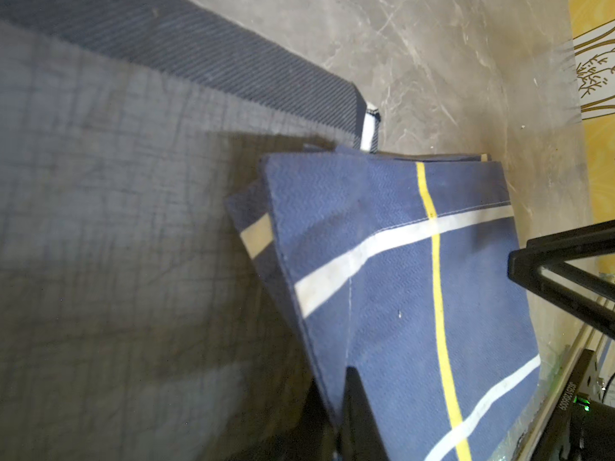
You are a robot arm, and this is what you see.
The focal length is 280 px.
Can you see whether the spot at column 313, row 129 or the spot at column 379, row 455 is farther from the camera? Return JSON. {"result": "spot at column 313, row 129"}
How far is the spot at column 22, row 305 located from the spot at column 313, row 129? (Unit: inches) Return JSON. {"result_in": 3.6}
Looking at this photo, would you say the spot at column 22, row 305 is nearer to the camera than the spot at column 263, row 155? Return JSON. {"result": true}
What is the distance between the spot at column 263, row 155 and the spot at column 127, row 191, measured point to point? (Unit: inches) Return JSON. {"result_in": 1.5}
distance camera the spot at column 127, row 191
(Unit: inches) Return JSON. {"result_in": 3.1}
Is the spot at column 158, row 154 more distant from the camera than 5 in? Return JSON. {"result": false}
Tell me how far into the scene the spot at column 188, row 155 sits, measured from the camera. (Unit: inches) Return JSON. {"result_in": 3.3}
